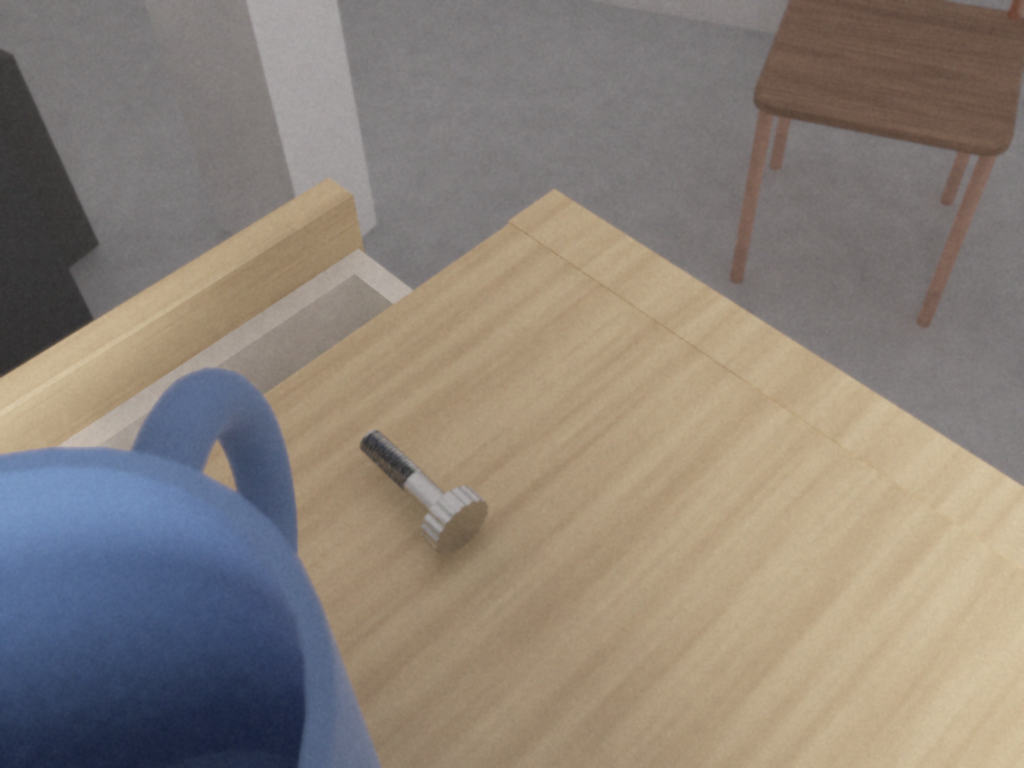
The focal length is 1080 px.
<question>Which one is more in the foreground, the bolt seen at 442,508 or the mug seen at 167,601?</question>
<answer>the mug</answer>
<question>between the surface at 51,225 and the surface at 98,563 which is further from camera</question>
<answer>the surface at 51,225</answer>
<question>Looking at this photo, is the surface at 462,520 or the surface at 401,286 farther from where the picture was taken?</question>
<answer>the surface at 401,286</answer>
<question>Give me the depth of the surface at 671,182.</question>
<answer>~246 cm</answer>
